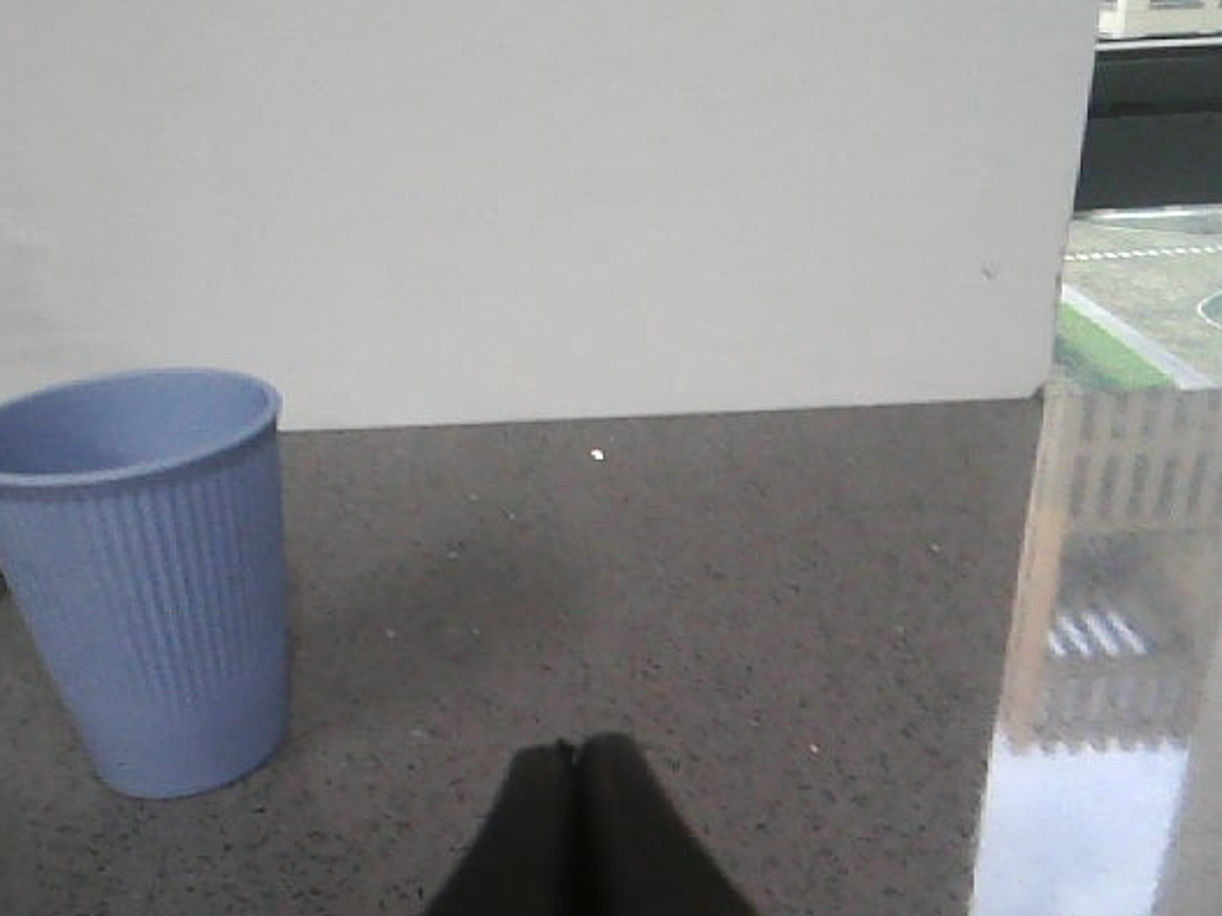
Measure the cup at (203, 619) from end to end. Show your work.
True size ~ 12.2 cm
Endpoints: (91, 378), (267, 756)
Size in pixels = sqrt((267 - 91)**2 + (756 - 378)**2) = 417 px
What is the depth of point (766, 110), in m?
0.530
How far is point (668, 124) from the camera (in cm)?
53.2
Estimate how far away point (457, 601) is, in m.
0.419
